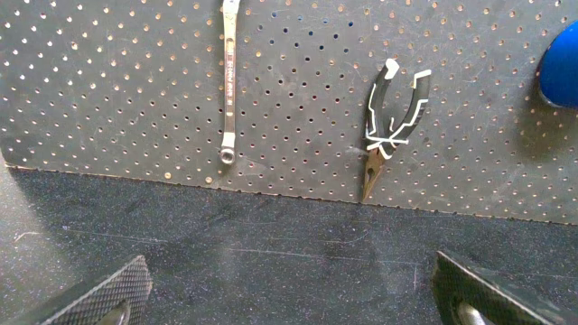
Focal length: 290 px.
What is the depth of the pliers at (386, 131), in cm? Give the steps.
Actual size ≈ 4.7 cm
Edge pixels: (366, 124), (407, 139)
Apparent size = sqrt((407 - 366)^2 + (139 - 124)^2) = 44 px
Depth = focal length * actual size / apparent size = 290 * 4.7 / 44 = 31.0 cm
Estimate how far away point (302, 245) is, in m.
0.31
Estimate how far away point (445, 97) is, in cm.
32.1
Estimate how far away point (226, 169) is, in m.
0.37
